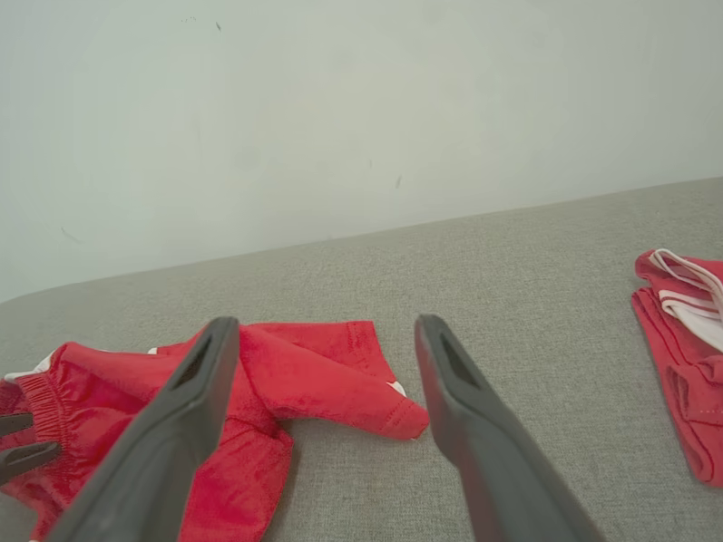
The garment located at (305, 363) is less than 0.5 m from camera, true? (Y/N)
Y.
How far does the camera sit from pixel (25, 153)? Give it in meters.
About 0.649 m.
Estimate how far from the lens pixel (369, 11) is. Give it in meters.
About 0.506 m.
